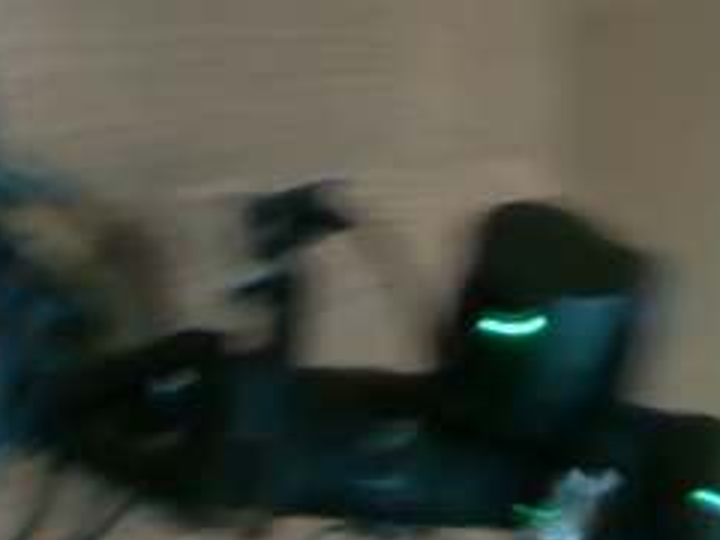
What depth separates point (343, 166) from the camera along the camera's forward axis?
0.572 m

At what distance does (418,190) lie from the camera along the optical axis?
669 mm

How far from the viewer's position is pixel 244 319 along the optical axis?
0.486m

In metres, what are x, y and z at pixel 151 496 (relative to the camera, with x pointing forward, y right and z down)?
(0.341, -0.072, 0.079)

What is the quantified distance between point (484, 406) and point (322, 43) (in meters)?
0.285

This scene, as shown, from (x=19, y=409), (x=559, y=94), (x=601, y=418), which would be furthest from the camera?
(x=559, y=94)

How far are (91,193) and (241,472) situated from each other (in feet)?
0.449

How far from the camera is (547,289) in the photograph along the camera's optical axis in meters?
0.304

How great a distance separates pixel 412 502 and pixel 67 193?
0.176 metres

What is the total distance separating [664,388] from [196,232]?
2.307 ft

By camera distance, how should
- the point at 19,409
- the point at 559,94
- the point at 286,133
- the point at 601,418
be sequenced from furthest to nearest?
the point at 559,94, the point at 286,133, the point at 19,409, the point at 601,418

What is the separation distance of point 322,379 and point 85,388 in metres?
0.085

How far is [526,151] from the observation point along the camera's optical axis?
874 mm

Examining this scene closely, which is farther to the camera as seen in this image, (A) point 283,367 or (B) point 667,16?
(B) point 667,16

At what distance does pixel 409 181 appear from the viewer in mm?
654

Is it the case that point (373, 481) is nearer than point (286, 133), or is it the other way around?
point (373, 481)

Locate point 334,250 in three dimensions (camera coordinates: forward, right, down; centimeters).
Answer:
(56.6, -1.5, -1.1)

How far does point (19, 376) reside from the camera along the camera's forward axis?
14.12 inches

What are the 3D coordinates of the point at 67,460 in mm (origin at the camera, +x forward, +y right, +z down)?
(359, -107, 70)

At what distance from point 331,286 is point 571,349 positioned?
26.5cm

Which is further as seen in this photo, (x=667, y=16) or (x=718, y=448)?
(x=667, y=16)

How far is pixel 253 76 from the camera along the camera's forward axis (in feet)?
1.603

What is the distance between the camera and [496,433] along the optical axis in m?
0.339
